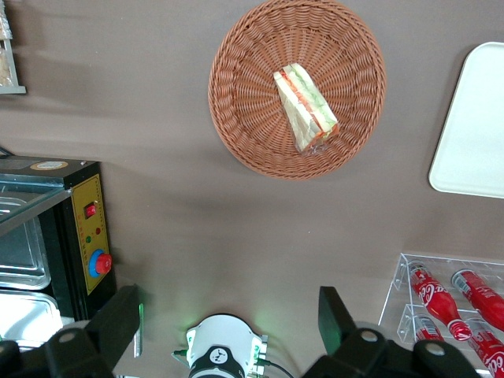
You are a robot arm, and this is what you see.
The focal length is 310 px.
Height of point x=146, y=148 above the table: 0.0 inches.
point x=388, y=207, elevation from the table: 0.0 inches.
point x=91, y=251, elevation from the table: 3.4 inches.
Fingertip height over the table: 17.9 inches.
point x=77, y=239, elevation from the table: 4.6 inches.
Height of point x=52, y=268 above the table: 5.2 inches.
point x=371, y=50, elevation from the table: 2.0 inches.
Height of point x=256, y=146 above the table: 0.7 inches.
